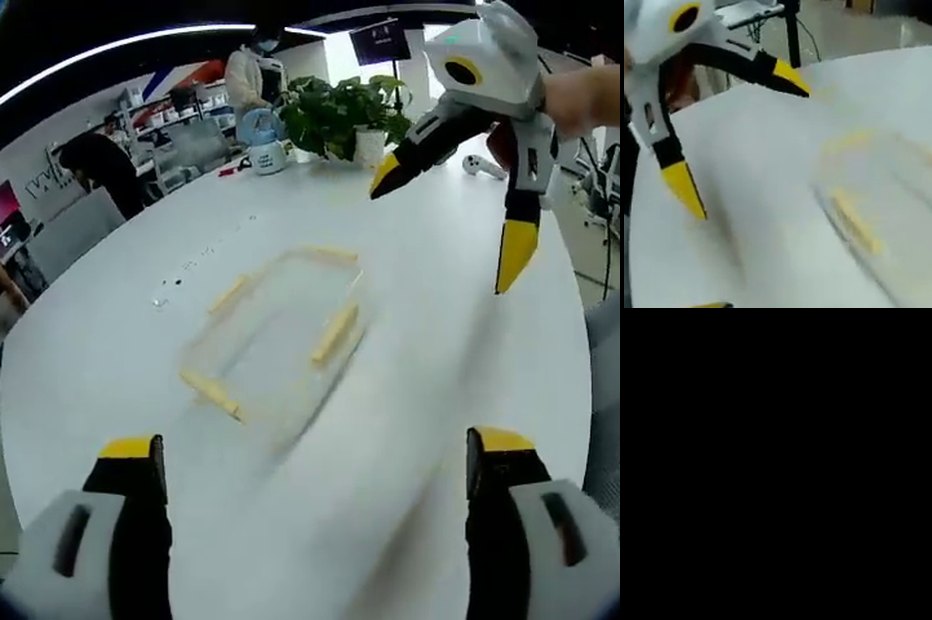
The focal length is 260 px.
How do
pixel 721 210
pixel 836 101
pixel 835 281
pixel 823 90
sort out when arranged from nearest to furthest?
pixel 835 281
pixel 721 210
pixel 836 101
pixel 823 90

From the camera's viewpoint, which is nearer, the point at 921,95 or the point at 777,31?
the point at 921,95

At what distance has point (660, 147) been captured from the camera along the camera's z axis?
7.50 inches

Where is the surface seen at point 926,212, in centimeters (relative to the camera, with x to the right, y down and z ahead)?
(16.5, 6.7, 25.4)

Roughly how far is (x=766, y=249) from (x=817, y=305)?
84mm

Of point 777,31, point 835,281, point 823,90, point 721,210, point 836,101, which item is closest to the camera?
point 835,281

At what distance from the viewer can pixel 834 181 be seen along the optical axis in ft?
1.05

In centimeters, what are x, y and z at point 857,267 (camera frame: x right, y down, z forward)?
(7.4, 11.2, 22.9)

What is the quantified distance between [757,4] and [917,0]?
4431 mm

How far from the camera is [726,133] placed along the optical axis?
1.501 ft

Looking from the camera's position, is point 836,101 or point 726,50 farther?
point 836,101

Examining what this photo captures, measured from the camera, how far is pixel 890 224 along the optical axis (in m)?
0.26

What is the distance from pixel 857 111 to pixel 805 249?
0.27m

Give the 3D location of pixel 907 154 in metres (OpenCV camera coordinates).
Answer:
(0.178, -0.001, 0.328)

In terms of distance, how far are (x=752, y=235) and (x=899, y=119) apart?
291mm

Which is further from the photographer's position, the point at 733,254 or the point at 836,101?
the point at 836,101

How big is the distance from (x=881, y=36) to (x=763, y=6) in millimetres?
2877

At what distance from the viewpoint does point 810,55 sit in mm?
2666

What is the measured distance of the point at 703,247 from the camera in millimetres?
291

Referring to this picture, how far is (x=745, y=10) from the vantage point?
0.66 m

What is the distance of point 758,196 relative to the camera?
33.0 centimetres

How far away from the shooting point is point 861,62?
59.6cm

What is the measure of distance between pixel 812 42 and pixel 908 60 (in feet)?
8.64
